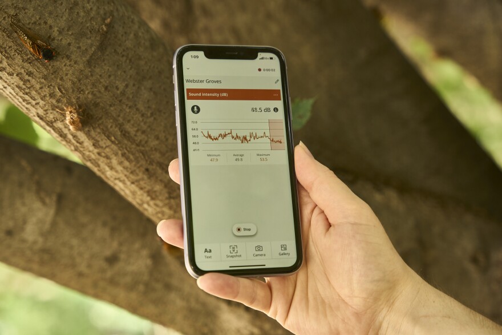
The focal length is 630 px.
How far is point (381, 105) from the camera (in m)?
0.531
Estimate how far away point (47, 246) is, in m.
0.430
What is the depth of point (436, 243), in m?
0.488
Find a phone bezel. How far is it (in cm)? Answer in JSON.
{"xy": [184, 152], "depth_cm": 40.5}
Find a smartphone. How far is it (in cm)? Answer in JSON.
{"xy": [236, 161], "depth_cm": 41.2}
